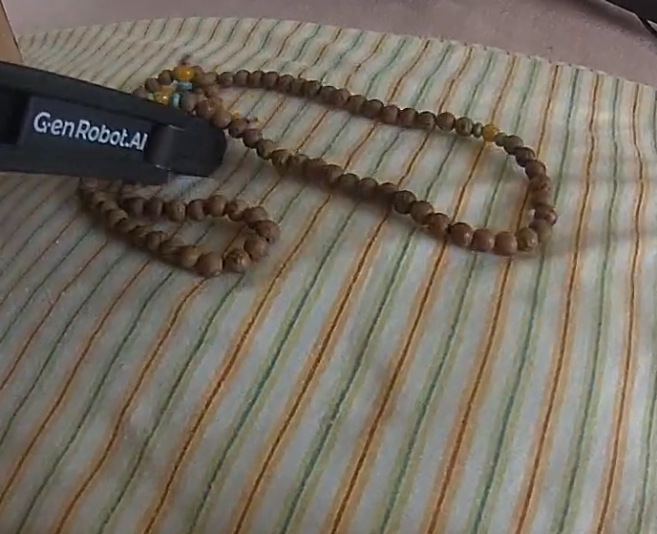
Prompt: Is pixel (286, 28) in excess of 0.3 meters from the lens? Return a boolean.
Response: False

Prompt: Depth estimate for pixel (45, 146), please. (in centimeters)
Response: Approximately 9.3 centimeters.

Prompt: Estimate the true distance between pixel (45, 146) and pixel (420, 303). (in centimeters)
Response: Approximately 9.5 centimeters.

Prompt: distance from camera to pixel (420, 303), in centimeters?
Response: Approximately 14.7 centimeters.

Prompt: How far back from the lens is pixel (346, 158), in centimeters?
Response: Approximately 18.7 centimeters.

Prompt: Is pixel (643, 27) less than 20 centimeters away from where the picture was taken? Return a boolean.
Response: False

